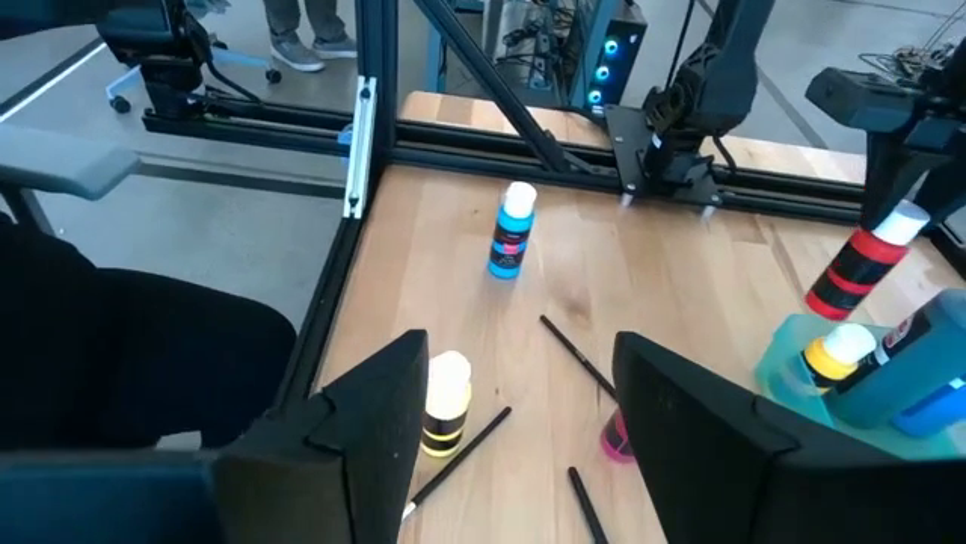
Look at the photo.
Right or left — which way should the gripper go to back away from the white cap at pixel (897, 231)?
left
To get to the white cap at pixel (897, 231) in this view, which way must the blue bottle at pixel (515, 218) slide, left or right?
right
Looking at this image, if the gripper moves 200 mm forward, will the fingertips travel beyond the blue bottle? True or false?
False
